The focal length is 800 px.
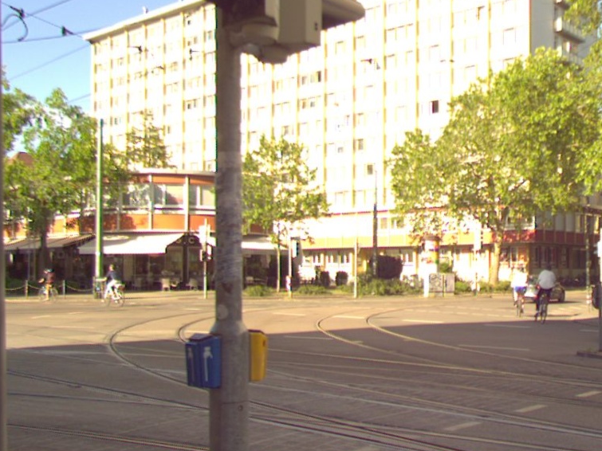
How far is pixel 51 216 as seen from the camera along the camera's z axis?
53747 mm

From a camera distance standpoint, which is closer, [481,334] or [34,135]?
[481,334]

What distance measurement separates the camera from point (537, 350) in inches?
690

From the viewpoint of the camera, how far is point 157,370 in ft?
53.0

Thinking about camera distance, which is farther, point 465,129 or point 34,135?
point 34,135

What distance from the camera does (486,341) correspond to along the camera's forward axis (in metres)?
20.7

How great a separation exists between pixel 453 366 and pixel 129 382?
19.1 feet

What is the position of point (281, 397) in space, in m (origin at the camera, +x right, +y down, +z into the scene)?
(-0.25, 2.39, 11.45)

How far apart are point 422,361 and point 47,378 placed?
23.4 ft

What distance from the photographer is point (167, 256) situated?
181ft

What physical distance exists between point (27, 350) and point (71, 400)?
40.8 ft

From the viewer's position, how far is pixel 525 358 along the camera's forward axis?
15.5 metres

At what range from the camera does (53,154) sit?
5389cm

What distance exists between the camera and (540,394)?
10.6m

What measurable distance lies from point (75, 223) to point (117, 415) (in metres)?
44.6

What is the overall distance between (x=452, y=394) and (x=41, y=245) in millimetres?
46219

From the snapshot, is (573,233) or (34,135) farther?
(573,233)

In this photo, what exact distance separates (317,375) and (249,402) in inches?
124

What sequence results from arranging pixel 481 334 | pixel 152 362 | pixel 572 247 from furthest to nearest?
pixel 572 247 → pixel 481 334 → pixel 152 362

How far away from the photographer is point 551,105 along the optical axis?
38508mm

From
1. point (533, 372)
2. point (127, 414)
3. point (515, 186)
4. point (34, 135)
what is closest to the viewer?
point (127, 414)

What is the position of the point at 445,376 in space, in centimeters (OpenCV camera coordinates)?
(241, 245, 1298)

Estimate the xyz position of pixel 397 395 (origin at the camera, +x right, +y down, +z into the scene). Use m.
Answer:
(1.35, 2.30, 10.88)
